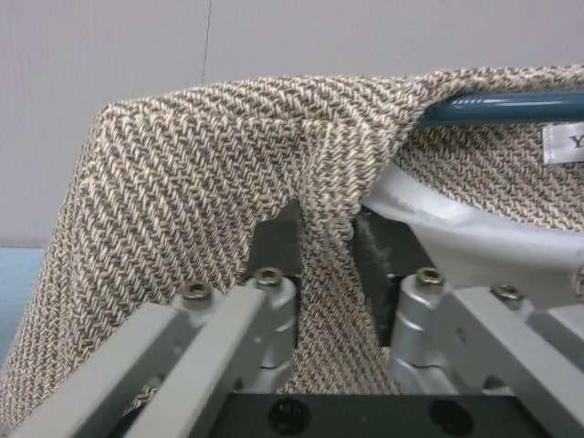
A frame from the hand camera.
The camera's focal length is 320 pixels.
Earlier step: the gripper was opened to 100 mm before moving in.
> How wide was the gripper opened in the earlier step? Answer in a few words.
100 mm
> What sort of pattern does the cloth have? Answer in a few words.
Beige and dark zigzag weave
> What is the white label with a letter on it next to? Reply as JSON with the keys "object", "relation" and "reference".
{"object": "white label", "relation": "under", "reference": "blue rod"}
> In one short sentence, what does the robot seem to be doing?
The gripper seems to be grasping a fold of fabric.
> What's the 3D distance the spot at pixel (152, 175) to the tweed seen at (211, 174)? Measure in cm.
About 2.9 centimeters, straight-line.
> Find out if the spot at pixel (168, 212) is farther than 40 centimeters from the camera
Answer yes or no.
no
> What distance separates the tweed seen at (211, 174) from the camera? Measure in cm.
Depth: 16.7 centimeters.
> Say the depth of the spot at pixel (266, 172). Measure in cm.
The depth is 17.0 centimeters.
